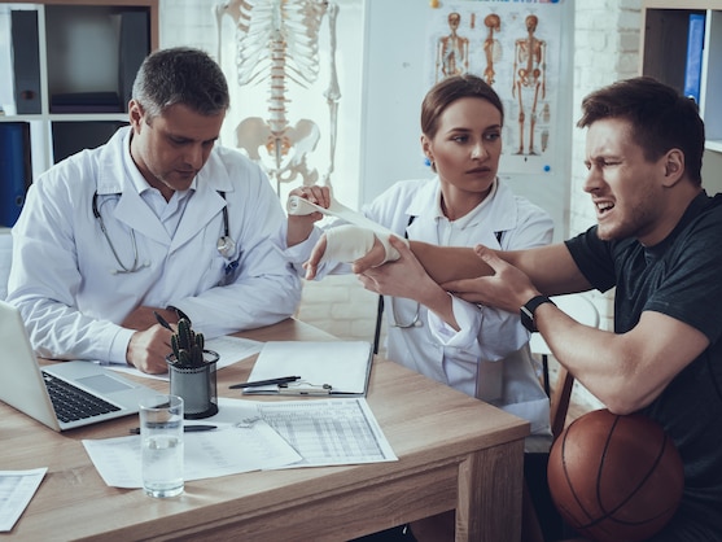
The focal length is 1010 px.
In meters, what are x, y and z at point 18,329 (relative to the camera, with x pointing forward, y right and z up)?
(1.79, -0.60, -0.10)

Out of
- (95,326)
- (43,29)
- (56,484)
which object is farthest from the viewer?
(43,29)

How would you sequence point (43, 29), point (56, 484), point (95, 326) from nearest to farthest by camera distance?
point (56, 484) → point (95, 326) → point (43, 29)

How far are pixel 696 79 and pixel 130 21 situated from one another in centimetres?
185

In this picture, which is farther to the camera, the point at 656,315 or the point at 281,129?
the point at 281,129

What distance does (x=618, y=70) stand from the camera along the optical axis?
3819 mm

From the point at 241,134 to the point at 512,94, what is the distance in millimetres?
1037

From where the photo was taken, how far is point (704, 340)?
1802 mm

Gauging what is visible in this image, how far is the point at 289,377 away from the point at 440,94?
94 centimetres

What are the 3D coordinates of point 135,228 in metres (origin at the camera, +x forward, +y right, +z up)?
(2.46, -0.55, 0.10)

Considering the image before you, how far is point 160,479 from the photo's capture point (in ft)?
5.11

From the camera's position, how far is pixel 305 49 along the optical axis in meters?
3.93

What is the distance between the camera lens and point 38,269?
7.71 feet

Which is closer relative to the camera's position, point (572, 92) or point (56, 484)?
point (56, 484)

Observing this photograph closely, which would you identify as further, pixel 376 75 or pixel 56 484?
pixel 376 75

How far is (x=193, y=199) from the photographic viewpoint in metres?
2.53

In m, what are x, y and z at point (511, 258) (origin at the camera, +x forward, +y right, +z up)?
(2.41, 0.36, 0.03)

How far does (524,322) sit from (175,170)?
93 centimetres

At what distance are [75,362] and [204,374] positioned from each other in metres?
0.45

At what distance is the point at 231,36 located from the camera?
13.1ft

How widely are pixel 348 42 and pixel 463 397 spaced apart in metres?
2.43

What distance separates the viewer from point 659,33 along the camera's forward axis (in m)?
3.06

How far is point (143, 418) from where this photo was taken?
1.61 metres
